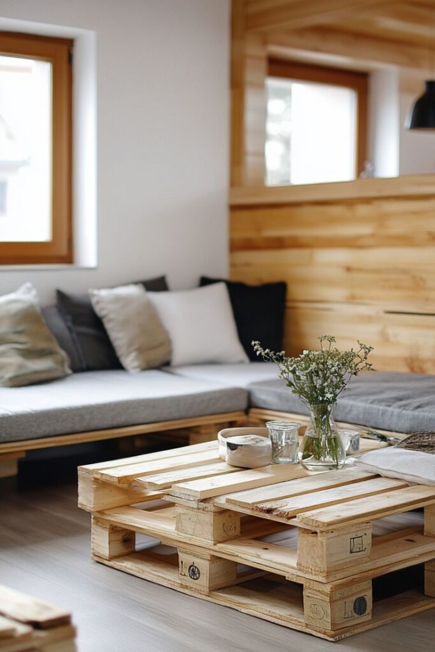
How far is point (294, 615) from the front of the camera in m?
2.50

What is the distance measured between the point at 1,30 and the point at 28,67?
0.78 ft

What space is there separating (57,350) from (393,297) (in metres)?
1.64

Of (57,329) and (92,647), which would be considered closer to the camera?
(92,647)

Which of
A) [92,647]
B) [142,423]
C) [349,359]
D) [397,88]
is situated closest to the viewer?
[92,647]

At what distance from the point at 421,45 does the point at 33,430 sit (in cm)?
426

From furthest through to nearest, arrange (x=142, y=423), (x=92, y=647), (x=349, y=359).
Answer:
(x=142, y=423) → (x=349, y=359) → (x=92, y=647)

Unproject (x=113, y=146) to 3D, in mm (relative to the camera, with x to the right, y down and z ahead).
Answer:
(-547, -948, 4887)

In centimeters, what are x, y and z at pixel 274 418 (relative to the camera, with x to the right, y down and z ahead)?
(25, 41, 405)

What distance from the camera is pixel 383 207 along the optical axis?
4562mm

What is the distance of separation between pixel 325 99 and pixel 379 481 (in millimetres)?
4053

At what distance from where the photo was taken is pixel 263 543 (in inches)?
106

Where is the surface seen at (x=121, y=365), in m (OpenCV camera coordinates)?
(-0.47, 0.19, 4.60)

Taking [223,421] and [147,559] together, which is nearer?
[147,559]

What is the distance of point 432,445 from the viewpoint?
3.11 metres

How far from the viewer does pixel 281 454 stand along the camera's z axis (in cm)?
298

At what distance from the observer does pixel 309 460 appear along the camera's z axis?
2908 millimetres

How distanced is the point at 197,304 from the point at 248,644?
103 inches

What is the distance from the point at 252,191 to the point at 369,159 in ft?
5.31

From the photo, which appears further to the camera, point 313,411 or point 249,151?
point 249,151

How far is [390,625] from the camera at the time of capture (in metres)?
2.50

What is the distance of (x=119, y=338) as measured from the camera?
14.8 ft

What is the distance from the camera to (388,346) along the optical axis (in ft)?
14.9
